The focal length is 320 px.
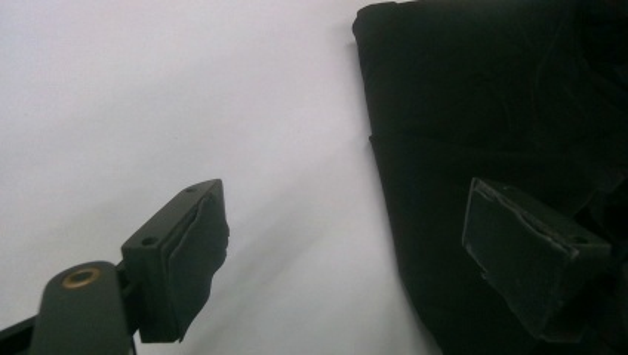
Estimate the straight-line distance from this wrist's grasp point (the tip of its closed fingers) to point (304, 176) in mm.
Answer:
55

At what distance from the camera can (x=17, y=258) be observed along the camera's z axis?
12.4 centimetres

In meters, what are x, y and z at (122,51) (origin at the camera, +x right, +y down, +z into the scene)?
(-0.105, -0.070, 0.175)

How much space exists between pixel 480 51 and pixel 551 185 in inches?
3.43

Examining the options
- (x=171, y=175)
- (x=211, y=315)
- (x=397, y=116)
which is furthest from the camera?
(x=397, y=116)

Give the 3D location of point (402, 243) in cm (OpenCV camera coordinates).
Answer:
(4.1, 3.1, 15.1)

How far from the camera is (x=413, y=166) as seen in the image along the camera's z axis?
165 millimetres

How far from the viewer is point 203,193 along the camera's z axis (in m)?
0.09

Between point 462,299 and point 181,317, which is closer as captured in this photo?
point 181,317

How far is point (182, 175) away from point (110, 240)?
0.133 feet

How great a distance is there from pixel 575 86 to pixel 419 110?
11.0 centimetres

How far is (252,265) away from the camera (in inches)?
5.58

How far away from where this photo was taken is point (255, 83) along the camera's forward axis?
185mm

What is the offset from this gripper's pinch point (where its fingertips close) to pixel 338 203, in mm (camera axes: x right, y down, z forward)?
(3, 6, 50)

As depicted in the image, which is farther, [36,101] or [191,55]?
[191,55]

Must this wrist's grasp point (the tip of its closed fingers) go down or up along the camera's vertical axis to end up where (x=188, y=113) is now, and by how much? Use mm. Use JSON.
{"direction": "up", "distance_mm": 41}

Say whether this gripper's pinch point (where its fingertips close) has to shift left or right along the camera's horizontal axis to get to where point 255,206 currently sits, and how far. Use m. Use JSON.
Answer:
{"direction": "left", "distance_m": 0.038}

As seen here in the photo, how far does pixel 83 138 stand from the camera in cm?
15.0

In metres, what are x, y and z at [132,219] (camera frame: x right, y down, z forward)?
(-0.079, 0.018, 0.139)

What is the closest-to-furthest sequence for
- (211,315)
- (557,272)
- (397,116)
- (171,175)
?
1. (557,272)
2. (211,315)
3. (171,175)
4. (397,116)

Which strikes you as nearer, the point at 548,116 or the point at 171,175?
the point at 171,175

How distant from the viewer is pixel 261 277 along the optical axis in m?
0.14

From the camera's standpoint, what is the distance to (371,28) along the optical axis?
0.642 ft

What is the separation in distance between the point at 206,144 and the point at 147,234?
10.1cm

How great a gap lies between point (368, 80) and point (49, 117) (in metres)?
0.17

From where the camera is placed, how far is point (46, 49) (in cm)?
16.5

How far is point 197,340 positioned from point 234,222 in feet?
0.16
